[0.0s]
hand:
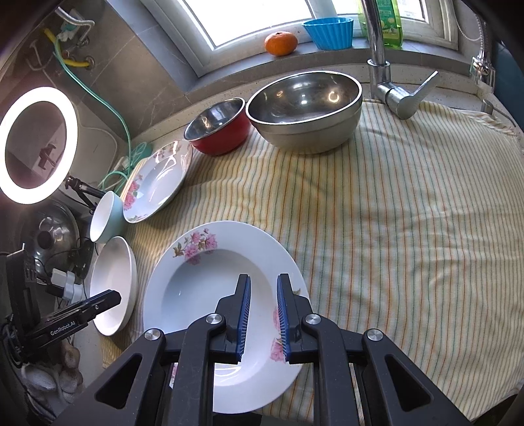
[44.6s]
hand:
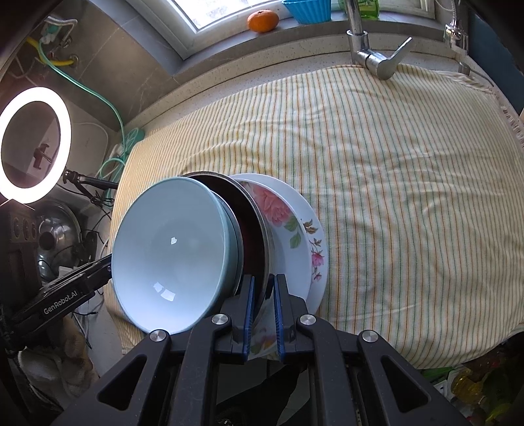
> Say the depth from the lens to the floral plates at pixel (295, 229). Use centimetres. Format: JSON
{"estimate_cm": 16}
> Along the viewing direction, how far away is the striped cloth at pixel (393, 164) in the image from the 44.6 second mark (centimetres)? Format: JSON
{"estimate_cm": 19}
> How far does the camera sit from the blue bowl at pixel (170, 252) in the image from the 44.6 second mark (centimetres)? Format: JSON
{"estimate_cm": 14}
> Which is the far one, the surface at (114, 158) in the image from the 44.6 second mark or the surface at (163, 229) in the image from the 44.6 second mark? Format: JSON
{"estimate": "surface at (114, 158) in the image from the 44.6 second mark"}
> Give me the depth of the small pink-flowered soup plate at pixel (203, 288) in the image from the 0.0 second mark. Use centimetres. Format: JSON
{"estimate_cm": 21}
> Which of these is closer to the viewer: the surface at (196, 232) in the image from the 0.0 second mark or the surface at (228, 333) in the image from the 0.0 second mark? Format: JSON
{"estimate": "surface at (228, 333) in the image from the 0.0 second mark"}
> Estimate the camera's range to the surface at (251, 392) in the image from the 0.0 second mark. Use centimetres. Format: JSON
{"estimate_cm": 13}
